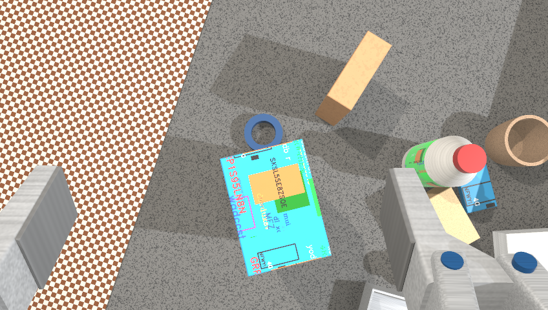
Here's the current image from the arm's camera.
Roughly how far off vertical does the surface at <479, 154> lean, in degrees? 90
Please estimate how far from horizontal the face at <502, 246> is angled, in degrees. 90
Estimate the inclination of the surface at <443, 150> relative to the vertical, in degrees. 27
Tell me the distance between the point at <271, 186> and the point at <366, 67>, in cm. 20
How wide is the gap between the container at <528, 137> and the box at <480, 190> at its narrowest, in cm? 1
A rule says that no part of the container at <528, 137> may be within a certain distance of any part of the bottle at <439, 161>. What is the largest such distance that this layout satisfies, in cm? 5
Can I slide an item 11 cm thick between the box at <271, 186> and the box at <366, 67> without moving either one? no
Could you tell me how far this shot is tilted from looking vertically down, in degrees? 4
